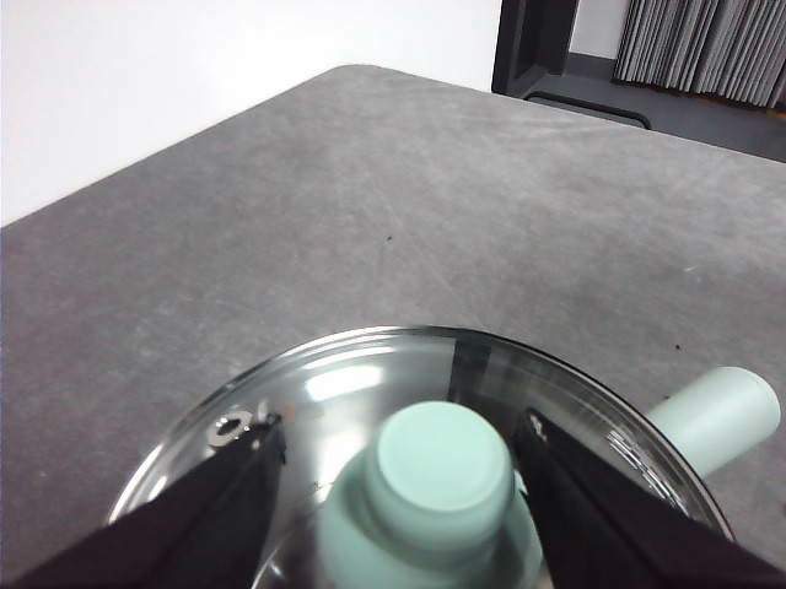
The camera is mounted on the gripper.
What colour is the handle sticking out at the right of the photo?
Pale mint green

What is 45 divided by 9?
5

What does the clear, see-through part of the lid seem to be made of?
Glass

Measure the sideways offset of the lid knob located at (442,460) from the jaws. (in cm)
Right: 0.7 centimetres

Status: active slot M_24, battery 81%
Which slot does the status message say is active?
The active slot is M_24.

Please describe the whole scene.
A pot or pan with a see-through lid and a pale green knob sits on a grey surface, with a matching handle sticking out to the right. Dark gripper fingers reach in on either side of the knob. Behind the surface are a white area, a dark frame and some grey pleated fabric.

